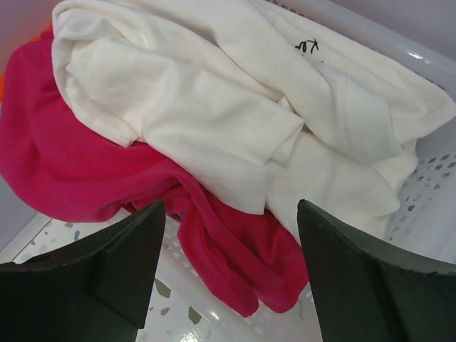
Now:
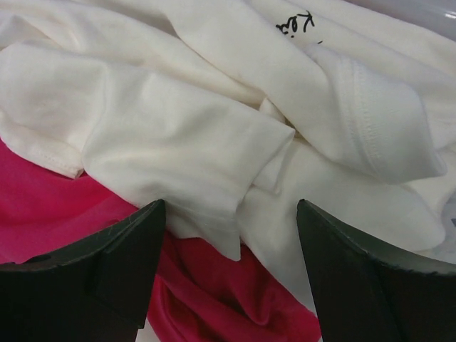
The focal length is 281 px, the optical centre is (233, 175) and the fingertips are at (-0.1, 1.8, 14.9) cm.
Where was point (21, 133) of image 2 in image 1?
[89, 107]
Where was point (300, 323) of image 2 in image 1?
[294, 270]
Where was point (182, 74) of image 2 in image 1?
[222, 74]
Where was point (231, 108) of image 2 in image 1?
[260, 101]
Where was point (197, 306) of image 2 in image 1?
[226, 244]
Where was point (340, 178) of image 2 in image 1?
[332, 157]
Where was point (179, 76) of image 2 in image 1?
[220, 76]
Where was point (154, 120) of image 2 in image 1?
[204, 105]
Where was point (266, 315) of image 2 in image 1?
[273, 256]
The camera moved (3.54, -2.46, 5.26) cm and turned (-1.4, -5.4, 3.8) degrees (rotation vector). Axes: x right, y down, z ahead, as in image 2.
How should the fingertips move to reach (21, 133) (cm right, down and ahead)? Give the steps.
Match in image 1: (89, 107)
Lens distortion: small
With the camera's turn undone = (89, 107) rotated by (1.4, 5.4, -3.8) degrees = (116, 111)
Parallax in x = 116 − 21 = 95 px
Pixels from centre = 116 − 233 = -117 px
Depth = (focal length × move right − pixels from centre × move ahead) / parallax = (281 × 3.54 − (-117) × 5.26) / 95 = (994.74 − (-615.42)) / 95 = 1610.16 / 95 = 16.9 cm
Right of the camera ≈ -13.0 cm
Down from the camera ≈ -2.6 cm
Offset = (right, down, depth) − fingertips = (-13.0, -2.6, 16.9) − (-0.1, 1.8, 14.9) = (-12.9, -4.4, 2.0) cm
If I closed now, would that point be between the fingertips? no
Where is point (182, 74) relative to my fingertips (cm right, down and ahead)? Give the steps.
Match in image 1: (222, 74)
Lens distortion: small
With the camera's turn undone = (222, 74) rotated by (1.4, 5.4, -3.8) degrees = (242, 66)
Parallax in x = 242 − 182 = 60 px
Pixels from centre = 242 − 233 = 9 px
Depth = (focal length × move right − pixels from centre × move ahead) / parallax = (281 × 3.54 − 9 × 5.26) / 60 = (994.74 − 47.34) / 60 = 947.4 / 60 = 15.8 cm
Right of the camera = (x − centre x) × depth / focal length = (182 − 233) × 15.8 / 281 = -2.9 cm
Down from the camera = (y − centre y) × depth / focal length = (74 − 175) × 15.8 / 281 = -5.7 cm
Offset = (right, down, depth) − fingertips = (-2.9, -5.7, 15.8) − (-0.1, 1.8, 14.9) = (-2.8, -7.5, 0.9) cm
If I closed now, would that point be between the fingertips? no
